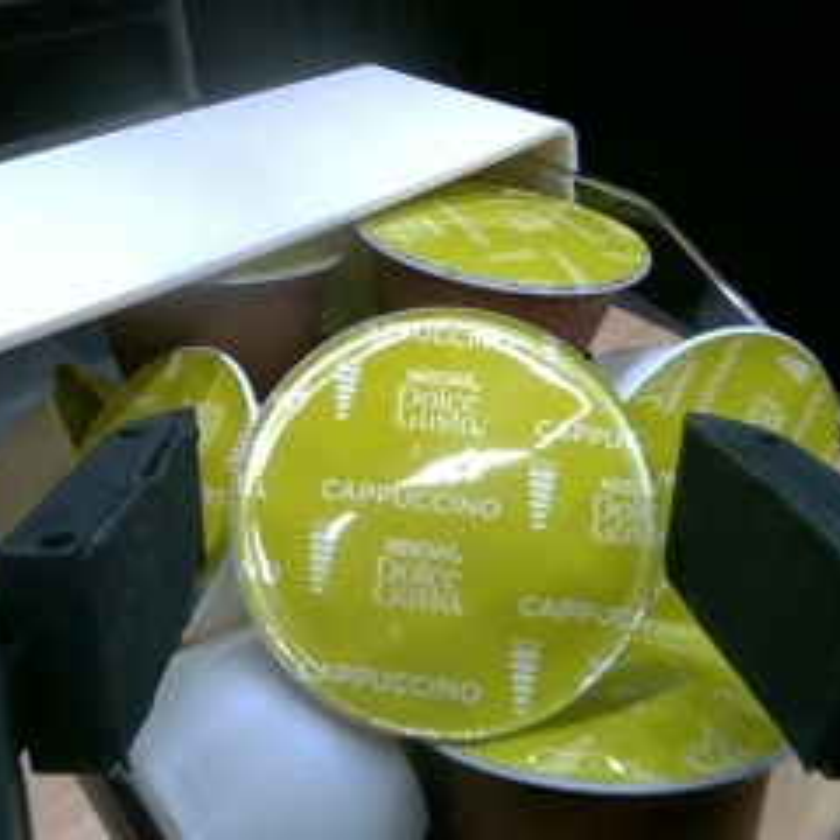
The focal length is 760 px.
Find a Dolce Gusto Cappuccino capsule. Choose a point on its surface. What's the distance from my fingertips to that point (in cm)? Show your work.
Where the fingertips would meet: pixel (429, 471), depth ~ 11.4 cm
Dolce Gusto Cappuccino capsule: pixel (442, 516), depth ~ 8.2 cm
Ahead = object depth - fingertip depth = 8.2 - 11.4 = -3.2 cm
Right of the fingertips ~ -0.1 cm
Down from the fingertips ~ 0.3 cm
Straight-line distance = sqrt(ahead**2 + right**2 + down**2) = sqrt((-3.2)**2 + (-0.1)**2 + 0.3**2) = 3.2 cm
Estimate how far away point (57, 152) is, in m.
0.15
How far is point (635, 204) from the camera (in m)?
0.14
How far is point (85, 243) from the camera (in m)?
0.12
